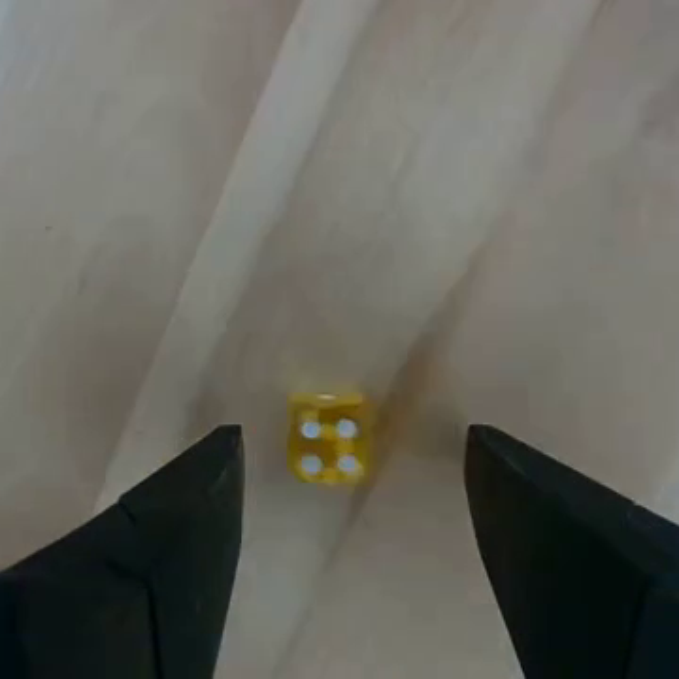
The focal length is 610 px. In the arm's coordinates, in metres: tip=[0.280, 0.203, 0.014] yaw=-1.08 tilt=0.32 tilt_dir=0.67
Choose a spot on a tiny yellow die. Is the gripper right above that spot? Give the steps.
Tiny yellow die: pixel (327, 438)
Spot straight below the gripper: (348, 453)
Gap right in the picture ≈ -0.004 m
Gap up in the picture ≈ 0.003 m
Picture right, in the arm's axes = (cos(yaw), sin(yaw)) = (cos(-1.08), sin(-1.08)) = (0.471, -0.882)
Picture up, in the arm's axes = (-sin(yaw), cos(yaw)) = (0.882, 0.471)
Move = gap right × picture right + gap up × picture up = -0.004 × (0.471, -0.882) + 0.003 × (0.882, 0.471) = (0.001, 0.005) m
Target = tip + move = (0.280, 0.203) + (0.001, 0.005) = (0.281, 0.208) m
Distance to move = √(0.001² + 0.005²) = 0.005 m
Lined up (within 0.02 m)? 0.005 < 0.02, so yes
